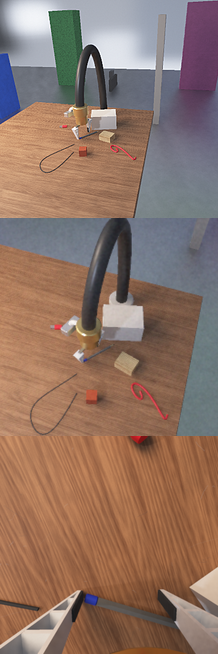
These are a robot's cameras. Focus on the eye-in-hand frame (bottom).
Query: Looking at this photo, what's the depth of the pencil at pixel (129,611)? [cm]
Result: The camera is 10.6 cm from the pencil at pixel (129,611).
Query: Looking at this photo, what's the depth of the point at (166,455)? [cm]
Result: The camera is 10.1 cm from the point at (166,455).
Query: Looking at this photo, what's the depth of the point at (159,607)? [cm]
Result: The camera is 11.5 cm from the point at (159,607).
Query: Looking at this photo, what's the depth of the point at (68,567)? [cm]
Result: The camera is 10.8 cm from the point at (68,567).
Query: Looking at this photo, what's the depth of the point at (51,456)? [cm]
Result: The camera is 9.8 cm from the point at (51,456).
